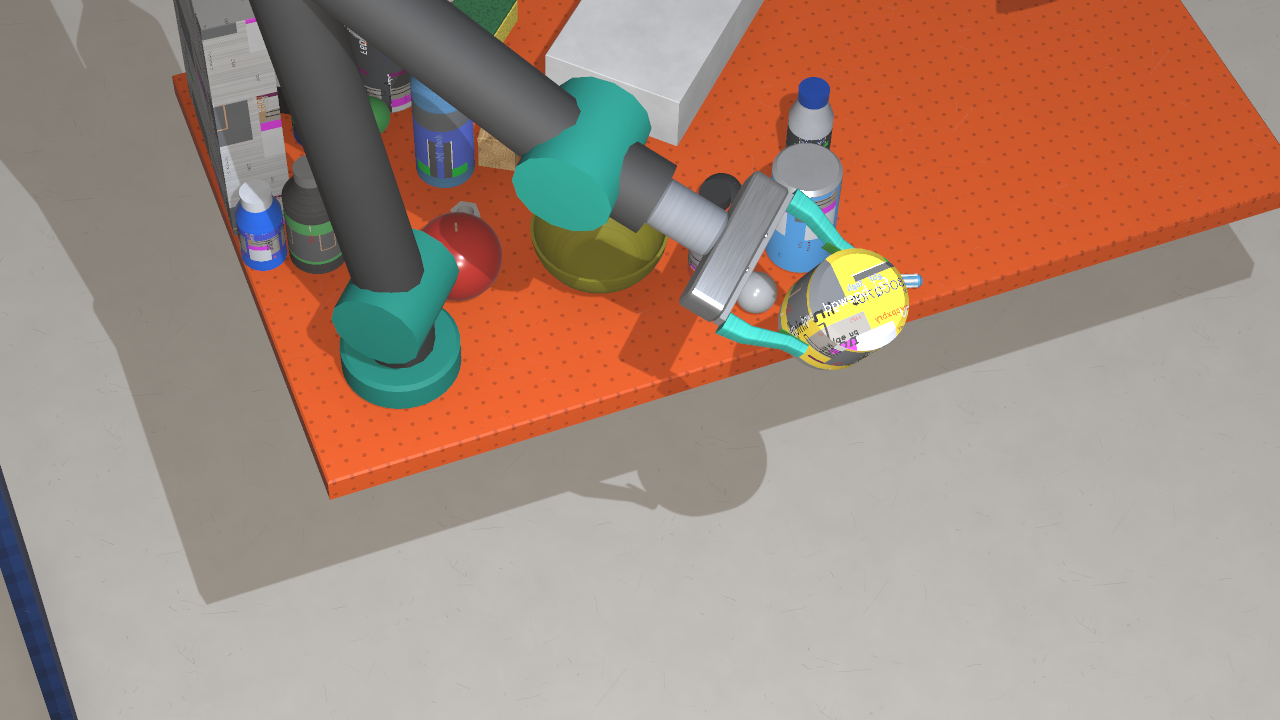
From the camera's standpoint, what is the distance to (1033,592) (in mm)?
3259

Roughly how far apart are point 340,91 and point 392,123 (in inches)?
19.17

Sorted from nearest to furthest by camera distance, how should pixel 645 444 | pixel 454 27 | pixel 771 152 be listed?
pixel 454 27
pixel 771 152
pixel 645 444

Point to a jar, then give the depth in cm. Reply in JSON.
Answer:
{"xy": [845, 308], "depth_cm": 211.5}

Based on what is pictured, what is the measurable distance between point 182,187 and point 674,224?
1.61 meters

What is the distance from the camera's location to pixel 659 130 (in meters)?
2.62

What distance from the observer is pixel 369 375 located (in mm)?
2418

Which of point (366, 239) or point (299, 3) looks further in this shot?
point (366, 239)

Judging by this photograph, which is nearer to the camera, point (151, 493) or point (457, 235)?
point (457, 235)

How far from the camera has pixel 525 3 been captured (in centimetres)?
274.2

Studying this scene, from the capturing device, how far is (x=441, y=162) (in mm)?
2563

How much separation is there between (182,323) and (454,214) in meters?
1.08

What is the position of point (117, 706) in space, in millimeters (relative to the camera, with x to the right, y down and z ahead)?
(-619, 411, 3140)

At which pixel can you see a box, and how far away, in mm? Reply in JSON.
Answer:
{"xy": [233, 95], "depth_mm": 2398}

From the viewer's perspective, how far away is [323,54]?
6.958 feet

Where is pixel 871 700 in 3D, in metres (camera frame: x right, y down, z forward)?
(0.277, 0.407, 3.166)

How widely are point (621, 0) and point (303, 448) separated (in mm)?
941

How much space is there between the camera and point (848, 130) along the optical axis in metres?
2.65

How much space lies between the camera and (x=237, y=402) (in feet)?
11.15
